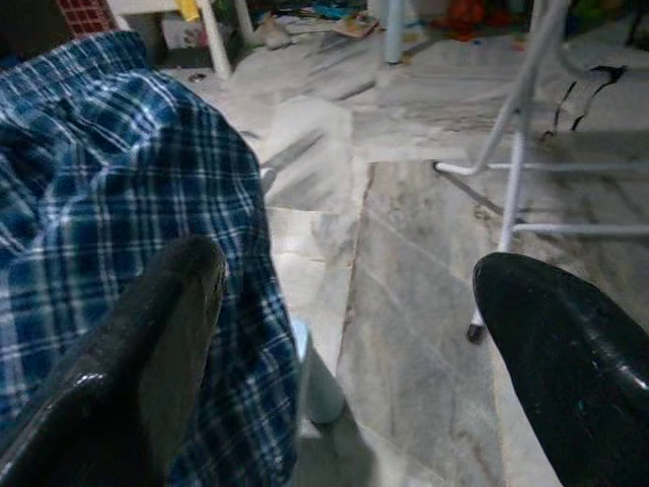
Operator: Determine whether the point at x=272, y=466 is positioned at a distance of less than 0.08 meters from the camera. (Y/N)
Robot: N.
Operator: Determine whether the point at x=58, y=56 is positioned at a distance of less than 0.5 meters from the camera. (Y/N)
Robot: Y.
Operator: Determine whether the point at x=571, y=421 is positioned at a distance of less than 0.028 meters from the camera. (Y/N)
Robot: N.
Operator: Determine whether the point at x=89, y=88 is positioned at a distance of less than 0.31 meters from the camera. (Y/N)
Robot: Y.
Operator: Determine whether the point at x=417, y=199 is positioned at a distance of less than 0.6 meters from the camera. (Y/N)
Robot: N.
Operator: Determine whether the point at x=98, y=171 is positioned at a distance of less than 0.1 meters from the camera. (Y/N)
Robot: N.
